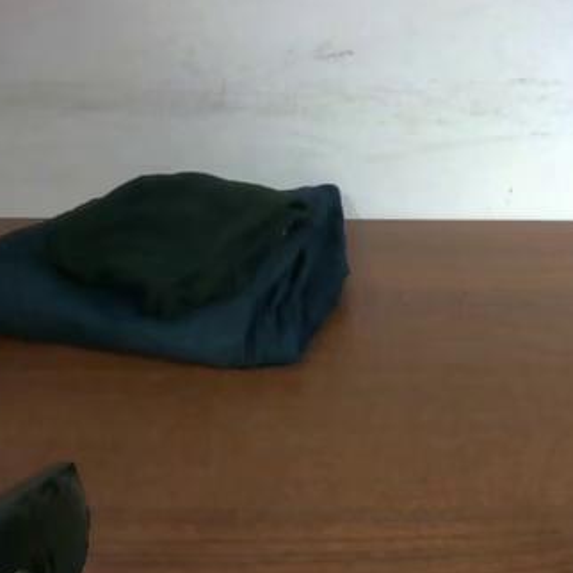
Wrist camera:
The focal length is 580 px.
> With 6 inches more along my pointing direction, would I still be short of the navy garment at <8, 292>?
yes
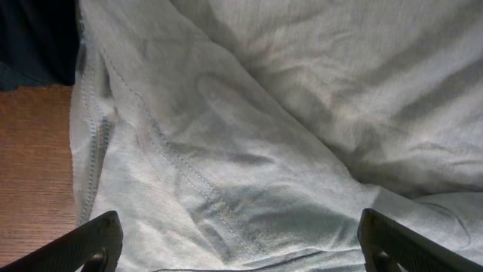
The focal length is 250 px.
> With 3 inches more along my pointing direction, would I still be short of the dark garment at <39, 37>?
no
